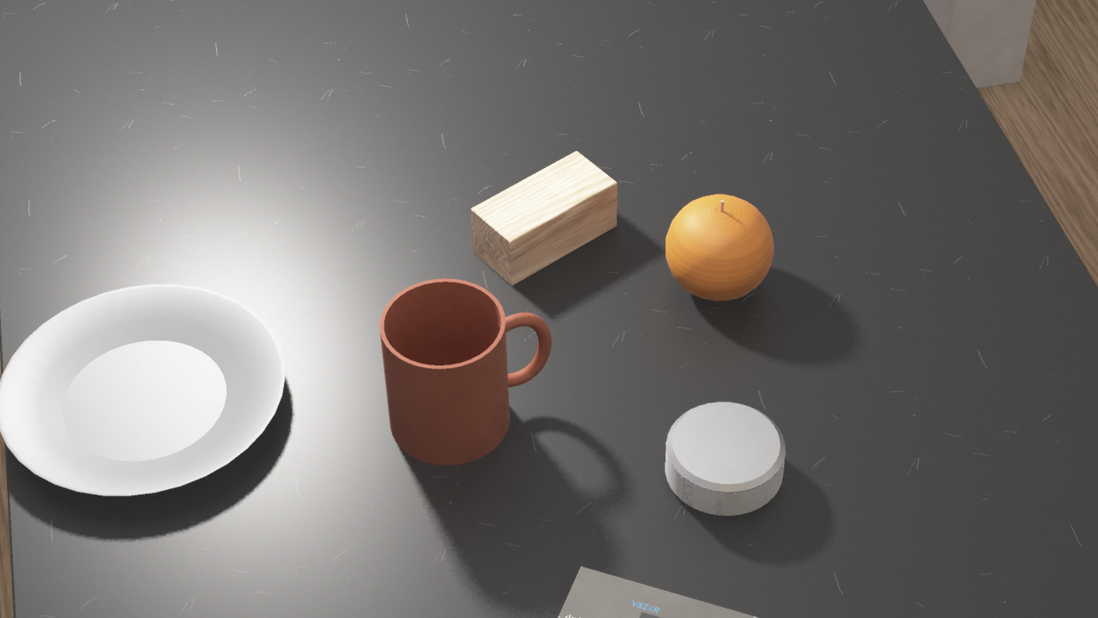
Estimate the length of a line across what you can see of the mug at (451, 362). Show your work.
Physical size ~ 13.3 cm
Edge pixels: (406, 451), (488, 291)
Size in pixels = sqrt((488 - 406)**2 + (451 - 291)**2) = 180 px
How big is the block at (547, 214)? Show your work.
Physical size ~ 12.4 cm
Edge pixels: (477, 255), (611, 178)
Size in pixels = sqrt((611 - 477)**2 + (255 - 178)**2) = 155 px
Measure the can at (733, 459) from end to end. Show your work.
Physical size ~ 8.4 cm
Edge pixels: (666, 459), (784, 459)
Size in pixels = 784 - 666 = 118 px
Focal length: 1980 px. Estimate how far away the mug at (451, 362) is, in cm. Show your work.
Distance from the camera = focal length * physical size / size in pixels = 1980 * 13.3 / 180 = 146.3 cm
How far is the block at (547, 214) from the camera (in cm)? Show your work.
Distance from the camera = focal length * physical size / size in pixels = 1980 * 12.4 / 155 = 158.4 cm
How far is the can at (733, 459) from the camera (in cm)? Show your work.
Distance from the camera = focal length * physical size / size in pixels = 1980 * 8.4 / 118 = 140.9 cm
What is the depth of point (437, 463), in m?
1.45
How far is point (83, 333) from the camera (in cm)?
153.0
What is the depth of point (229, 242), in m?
1.62
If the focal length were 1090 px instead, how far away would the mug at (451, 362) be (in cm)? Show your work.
Distance from the camera = focal length * physical size / size in pixels = 1090 * 13.3 / 180 = 80.5 cm
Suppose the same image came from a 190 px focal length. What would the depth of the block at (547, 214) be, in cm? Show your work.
Distance from the camera = focal length * physical size / size in pixels = 190 * 12.4 / 155 = 15.2 cm
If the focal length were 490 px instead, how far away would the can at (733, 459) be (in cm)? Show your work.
Distance from the camera = focal length * physical size / size in pixels = 490 * 8.4 / 118 = 34.9 cm
